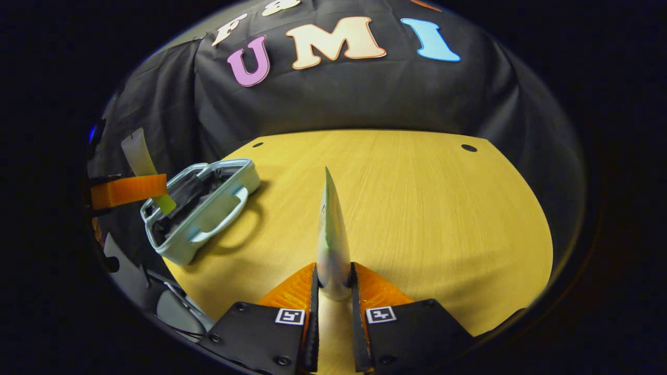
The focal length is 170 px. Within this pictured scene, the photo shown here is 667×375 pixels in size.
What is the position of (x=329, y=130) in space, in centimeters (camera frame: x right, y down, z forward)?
(-1.9, -28.9, 65.5)

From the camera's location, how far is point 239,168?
0.391 m

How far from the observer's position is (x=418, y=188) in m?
0.299

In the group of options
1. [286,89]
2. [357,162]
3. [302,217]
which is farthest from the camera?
[286,89]

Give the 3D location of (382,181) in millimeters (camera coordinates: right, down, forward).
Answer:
(102, -24, 336)

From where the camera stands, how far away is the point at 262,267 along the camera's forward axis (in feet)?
0.709

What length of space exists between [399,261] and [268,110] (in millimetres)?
789

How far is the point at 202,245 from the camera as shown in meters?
0.245

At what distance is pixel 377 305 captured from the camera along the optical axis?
0.076m

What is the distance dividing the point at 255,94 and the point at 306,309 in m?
0.831

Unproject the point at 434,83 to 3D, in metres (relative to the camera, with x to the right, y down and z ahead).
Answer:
(0.349, -0.425, 0.372)

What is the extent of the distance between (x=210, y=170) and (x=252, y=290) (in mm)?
438

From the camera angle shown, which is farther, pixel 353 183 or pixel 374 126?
pixel 374 126

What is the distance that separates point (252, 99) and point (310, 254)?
76.4 centimetres

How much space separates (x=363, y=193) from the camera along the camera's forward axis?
12.51 inches

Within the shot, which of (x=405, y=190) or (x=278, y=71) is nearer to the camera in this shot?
(x=405, y=190)

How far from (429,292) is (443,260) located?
0.187 ft

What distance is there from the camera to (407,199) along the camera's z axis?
0.927ft

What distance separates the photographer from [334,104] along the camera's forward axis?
1.836 ft

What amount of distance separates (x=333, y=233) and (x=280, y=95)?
0.719 meters

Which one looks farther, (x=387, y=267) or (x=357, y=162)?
(x=357, y=162)

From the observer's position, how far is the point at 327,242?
9.3 centimetres

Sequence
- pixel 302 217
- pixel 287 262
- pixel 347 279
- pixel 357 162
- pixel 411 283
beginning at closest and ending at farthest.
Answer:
1. pixel 347 279
2. pixel 411 283
3. pixel 287 262
4. pixel 302 217
5. pixel 357 162
